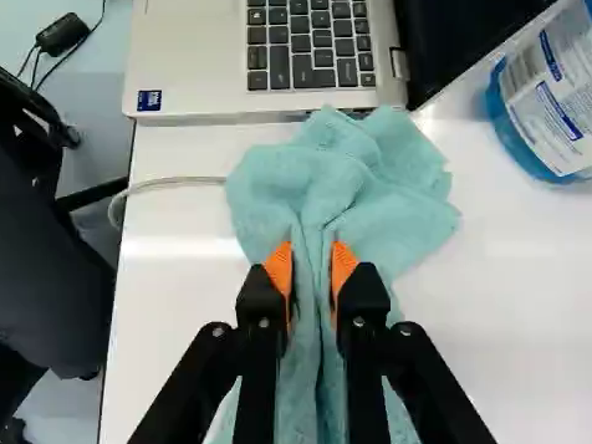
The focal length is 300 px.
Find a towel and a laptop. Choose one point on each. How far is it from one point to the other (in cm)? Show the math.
Towel: at (366, 184), depth ≈ 19.6 cm
Laptop: at (264, 16), depth ≈ 24.8 cm
Gap in the image plane ≈ 16.3 cm
Depth gap = 24.8 - 19.6 = 5.2 cm
Straight-line distance = √(gap in the image plane² + depth gap²) = √(16.3² + 5.2²) = 17.1 cm
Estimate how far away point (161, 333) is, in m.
0.199
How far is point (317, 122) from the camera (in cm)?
21.1
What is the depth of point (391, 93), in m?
0.235
